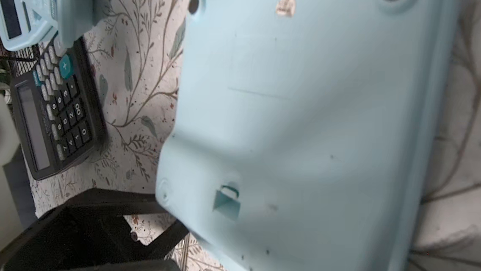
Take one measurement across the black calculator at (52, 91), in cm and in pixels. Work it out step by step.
Real size ≈ 12.4 cm
Edges: (42, 52), (71, 165)
Size in the image = √((71 − 42)² + (165 − 52)²) = 117 px
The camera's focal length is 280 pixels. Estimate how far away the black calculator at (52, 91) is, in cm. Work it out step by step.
Distance = focal length × real size / size in the image = 280 × 12.4 / 117 = 29.7 cm
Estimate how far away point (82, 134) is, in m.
0.280
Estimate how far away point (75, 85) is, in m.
0.277
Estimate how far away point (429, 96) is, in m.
0.078
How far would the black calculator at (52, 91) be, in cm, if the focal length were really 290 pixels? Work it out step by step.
Distance = focal length × real size / size in the image = 290 × 12.4 / 117 = 30.7 cm
